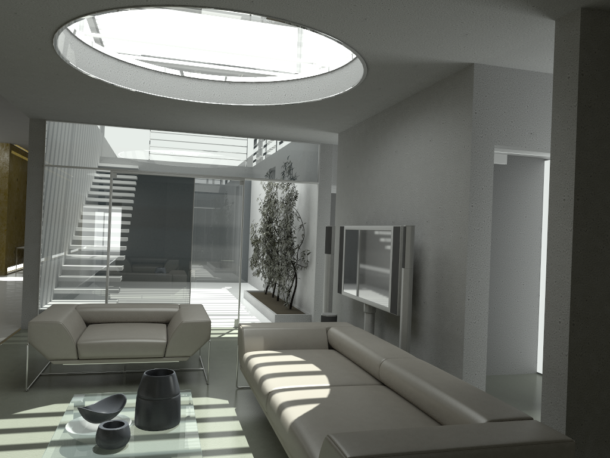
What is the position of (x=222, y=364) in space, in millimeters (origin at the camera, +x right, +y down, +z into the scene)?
(-841, 1382, 5387)

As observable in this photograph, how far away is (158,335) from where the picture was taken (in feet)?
15.4

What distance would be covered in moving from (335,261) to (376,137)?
189cm

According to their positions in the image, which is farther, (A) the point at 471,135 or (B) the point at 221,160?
(B) the point at 221,160

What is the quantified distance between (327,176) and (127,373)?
13.5 feet

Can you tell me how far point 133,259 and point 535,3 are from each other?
573 centimetres

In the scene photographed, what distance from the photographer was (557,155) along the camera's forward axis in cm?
309

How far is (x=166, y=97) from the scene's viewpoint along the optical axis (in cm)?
536

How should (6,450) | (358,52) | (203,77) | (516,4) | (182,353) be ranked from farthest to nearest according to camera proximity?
(203,77) > (182,353) > (358,52) > (6,450) > (516,4)

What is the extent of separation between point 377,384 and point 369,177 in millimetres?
2925

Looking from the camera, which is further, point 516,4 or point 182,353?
point 182,353

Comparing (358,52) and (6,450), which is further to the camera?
(358,52)

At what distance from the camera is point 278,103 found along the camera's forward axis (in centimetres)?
548

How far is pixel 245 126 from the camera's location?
6.78 m

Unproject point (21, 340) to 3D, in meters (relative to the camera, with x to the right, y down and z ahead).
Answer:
(-3.30, 1.29, 6.14)

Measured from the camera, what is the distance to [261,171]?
758cm

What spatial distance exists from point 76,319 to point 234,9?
3.18 meters

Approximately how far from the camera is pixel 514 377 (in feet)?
14.0

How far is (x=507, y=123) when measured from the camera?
4044 millimetres

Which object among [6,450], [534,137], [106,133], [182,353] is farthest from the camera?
[106,133]

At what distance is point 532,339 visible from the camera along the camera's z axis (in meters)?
4.32

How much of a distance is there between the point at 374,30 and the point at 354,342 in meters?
2.20

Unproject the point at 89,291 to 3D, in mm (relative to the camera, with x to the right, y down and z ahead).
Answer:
(-2845, 822, 6980)
